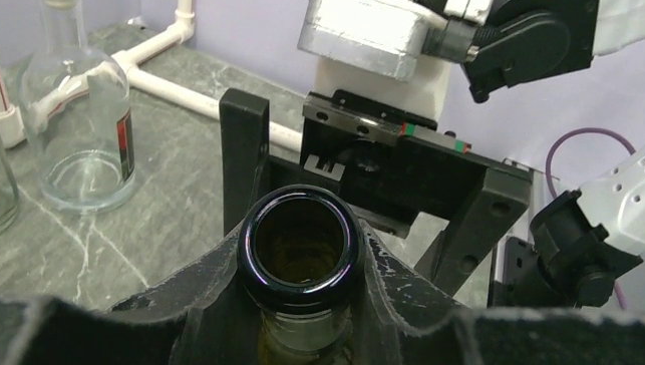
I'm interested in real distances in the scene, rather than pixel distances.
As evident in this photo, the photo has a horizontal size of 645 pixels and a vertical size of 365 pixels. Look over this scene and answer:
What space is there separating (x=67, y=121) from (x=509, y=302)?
48.7cm

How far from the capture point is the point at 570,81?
0.611 m

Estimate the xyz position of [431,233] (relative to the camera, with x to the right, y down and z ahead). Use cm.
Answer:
(13.9, 6.4, 54.9)

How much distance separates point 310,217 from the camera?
0.118m

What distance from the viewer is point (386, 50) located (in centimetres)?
14.3

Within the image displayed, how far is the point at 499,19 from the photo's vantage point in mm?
225

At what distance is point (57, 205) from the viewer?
447 mm

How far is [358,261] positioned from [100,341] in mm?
72

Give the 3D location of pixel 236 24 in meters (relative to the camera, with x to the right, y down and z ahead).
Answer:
(-0.148, -0.273, 0.743)

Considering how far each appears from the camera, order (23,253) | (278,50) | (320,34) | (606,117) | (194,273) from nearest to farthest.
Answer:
1. (194,273)
2. (320,34)
3. (23,253)
4. (606,117)
5. (278,50)

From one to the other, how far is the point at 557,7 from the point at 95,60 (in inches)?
14.30

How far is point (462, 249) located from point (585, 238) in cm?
24.9

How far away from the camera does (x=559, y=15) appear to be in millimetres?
225

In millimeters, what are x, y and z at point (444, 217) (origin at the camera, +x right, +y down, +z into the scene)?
(62, 17, 217)

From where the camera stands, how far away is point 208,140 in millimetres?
583

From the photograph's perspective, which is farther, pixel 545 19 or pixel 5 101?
pixel 5 101

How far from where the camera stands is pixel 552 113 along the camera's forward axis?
0.646m

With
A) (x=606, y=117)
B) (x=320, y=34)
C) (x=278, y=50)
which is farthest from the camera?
(x=278, y=50)

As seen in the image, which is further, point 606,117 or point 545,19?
point 606,117

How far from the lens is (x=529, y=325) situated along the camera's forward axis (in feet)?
0.109

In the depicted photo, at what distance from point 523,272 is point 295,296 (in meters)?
0.492

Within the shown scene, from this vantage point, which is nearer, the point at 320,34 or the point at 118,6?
the point at 320,34

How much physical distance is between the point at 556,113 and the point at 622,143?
0.344 feet
